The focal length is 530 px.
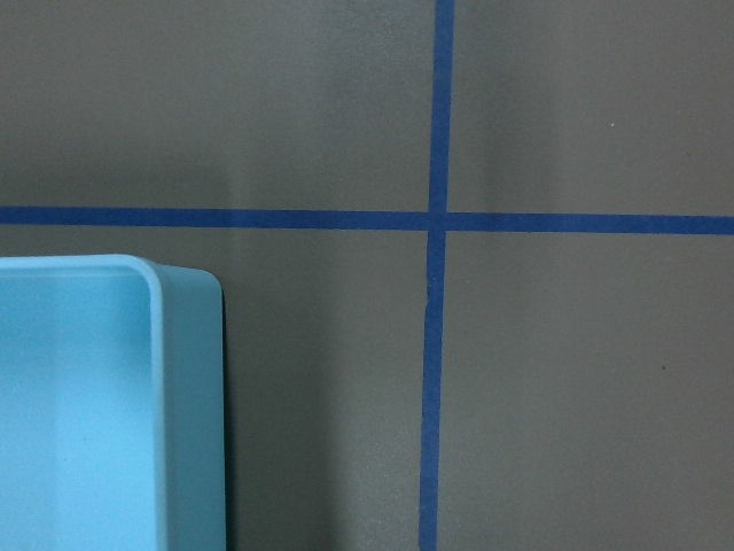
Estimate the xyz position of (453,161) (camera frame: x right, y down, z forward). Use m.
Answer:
(0.047, -0.062, 0.290)

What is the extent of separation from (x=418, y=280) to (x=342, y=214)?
0.056m

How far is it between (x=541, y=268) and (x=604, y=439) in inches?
4.04

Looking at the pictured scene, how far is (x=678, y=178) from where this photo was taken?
28.7cm

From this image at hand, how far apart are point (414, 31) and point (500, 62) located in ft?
0.163

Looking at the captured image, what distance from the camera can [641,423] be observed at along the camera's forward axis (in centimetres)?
29.5

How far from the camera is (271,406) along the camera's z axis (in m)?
0.300

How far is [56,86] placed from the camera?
11.59 inches

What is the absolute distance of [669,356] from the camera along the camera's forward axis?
293 millimetres

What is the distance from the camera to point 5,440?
0.988 feet

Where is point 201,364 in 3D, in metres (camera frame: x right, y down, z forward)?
(-0.078, 0.043, 0.249)

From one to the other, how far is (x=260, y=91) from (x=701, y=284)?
0.264 metres

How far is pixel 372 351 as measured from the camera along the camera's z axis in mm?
297

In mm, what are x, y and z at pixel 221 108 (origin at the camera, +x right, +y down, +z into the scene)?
(-80, -91, 292)

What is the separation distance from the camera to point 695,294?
0.953 feet

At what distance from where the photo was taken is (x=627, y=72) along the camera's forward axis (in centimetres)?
28.5

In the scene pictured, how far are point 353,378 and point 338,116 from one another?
146 millimetres

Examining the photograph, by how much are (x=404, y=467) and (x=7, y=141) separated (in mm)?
290
